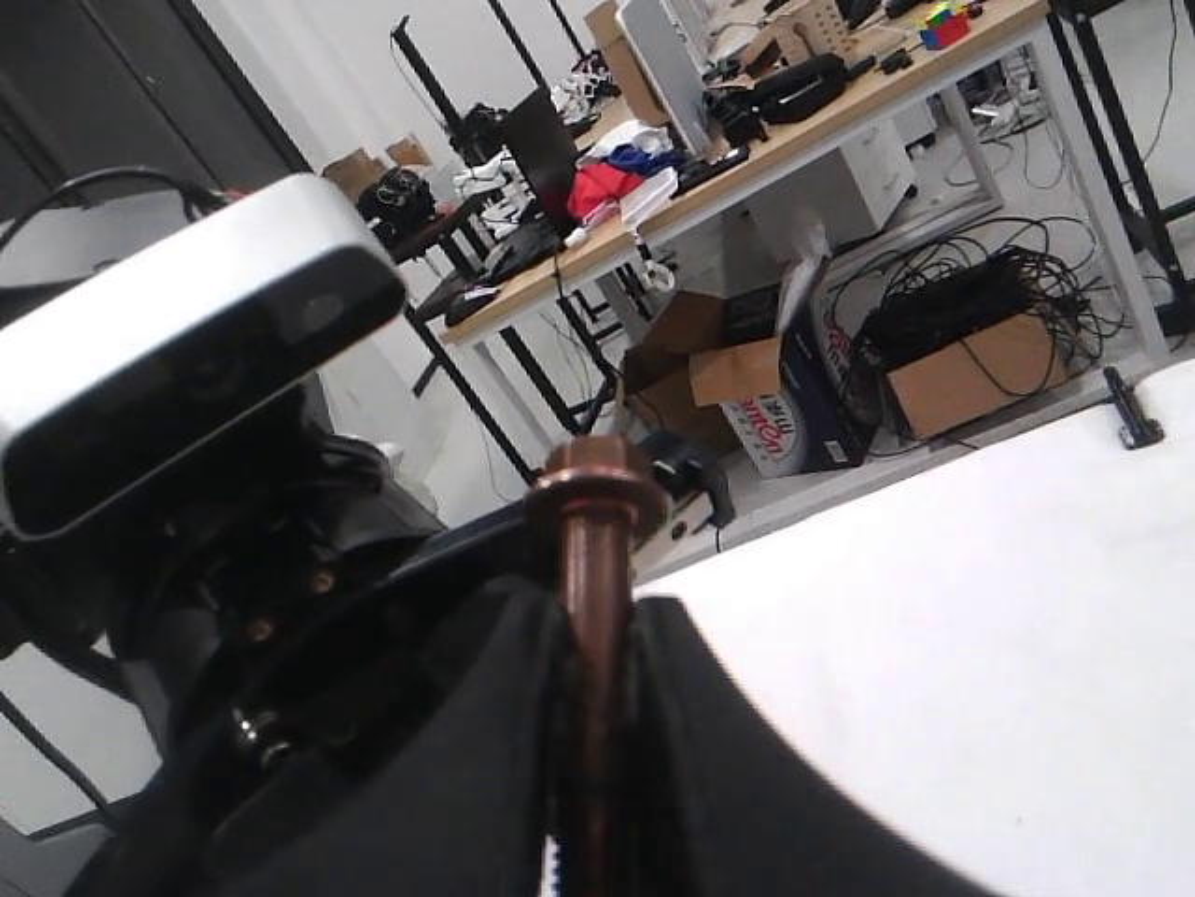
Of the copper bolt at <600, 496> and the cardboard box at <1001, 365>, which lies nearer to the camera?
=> the copper bolt
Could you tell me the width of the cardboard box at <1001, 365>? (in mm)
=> 155 mm
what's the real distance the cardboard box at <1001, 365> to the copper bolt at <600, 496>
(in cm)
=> 189.2 cm
